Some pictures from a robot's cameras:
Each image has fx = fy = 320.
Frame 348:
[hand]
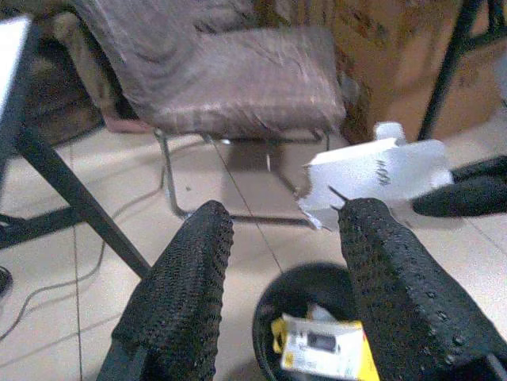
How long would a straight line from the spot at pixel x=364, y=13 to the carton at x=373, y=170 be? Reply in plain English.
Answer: Measured in 3D, the distance from the spot at pixel x=364, y=13 to the carton at x=373, y=170 is 29.6 inches.
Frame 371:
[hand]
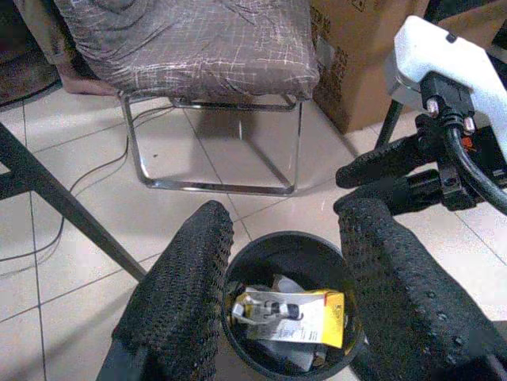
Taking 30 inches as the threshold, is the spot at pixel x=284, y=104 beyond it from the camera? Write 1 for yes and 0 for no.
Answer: 1
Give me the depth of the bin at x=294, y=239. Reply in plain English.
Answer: Along the camera's viewing axis, the bin at x=294, y=239 is 23.3 inches out.
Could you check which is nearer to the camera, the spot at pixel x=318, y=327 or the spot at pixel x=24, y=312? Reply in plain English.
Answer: In this photo, of the spot at pixel x=318, y=327 and the spot at pixel x=24, y=312, the one closer to the camera is the spot at pixel x=318, y=327.
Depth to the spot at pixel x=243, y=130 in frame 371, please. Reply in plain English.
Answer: The spot at pixel x=243, y=130 in frame 371 is at a depth of 39.9 inches.
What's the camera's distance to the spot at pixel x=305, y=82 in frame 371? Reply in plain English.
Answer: Along the camera's viewing axis, the spot at pixel x=305, y=82 in frame 371 is 23.2 inches out.
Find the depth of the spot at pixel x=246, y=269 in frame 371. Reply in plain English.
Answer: The spot at pixel x=246, y=269 in frame 371 lies at roughly 24.0 inches from the camera.
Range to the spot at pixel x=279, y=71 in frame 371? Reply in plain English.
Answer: From where the picture was taken, the spot at pixel x=279, y=71 in frame 371 is about 23.0 inches away.
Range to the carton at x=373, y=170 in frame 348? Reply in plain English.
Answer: The carton at x=373, y=170 in frame 348 sits 9.2 inches from the camera.
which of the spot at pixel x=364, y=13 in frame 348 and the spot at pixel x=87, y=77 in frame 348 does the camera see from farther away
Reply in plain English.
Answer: Of the spot at pixel x=364, y=13 in frame 348 and the spot at pixel x=87, y=77 in frame 348, the one sitting further away is the spot at pixel x=87, y=77 in frame 348.
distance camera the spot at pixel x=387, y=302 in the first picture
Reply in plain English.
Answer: The spot at pixel x=387, y=302 in the first picture is at a depth of 2.6 inches.
